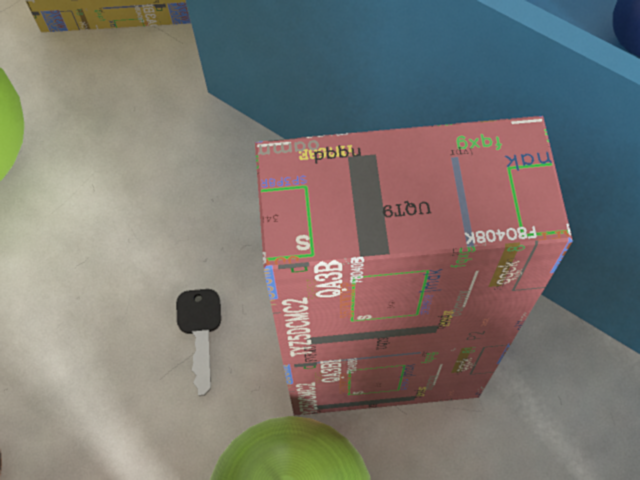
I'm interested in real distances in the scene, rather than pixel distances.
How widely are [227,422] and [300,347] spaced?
0.357 ft

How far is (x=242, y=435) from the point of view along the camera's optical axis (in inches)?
13.65

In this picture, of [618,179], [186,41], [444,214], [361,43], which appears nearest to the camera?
[444,214]

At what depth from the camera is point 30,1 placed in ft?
1.524

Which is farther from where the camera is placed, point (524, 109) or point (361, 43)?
point (361, 43)

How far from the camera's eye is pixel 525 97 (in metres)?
0.304

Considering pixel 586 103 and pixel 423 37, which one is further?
pixel 423 37

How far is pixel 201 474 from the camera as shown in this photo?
0.385m

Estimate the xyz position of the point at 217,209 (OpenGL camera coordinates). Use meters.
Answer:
(-0.052, 0.016, -0.440)

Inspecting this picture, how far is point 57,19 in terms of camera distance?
1.571 ft

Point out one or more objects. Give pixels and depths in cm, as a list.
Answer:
- box (406,257): 23.8 cm

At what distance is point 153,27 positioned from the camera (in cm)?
48.9

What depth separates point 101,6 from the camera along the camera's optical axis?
47.1 cm

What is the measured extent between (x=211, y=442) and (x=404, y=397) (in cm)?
9.0

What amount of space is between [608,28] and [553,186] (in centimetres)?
27.3

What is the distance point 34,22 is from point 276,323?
11.88 inches

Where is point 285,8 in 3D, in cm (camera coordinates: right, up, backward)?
(-1.4, 9.5, -35.4)

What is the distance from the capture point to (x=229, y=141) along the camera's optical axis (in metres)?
0.457
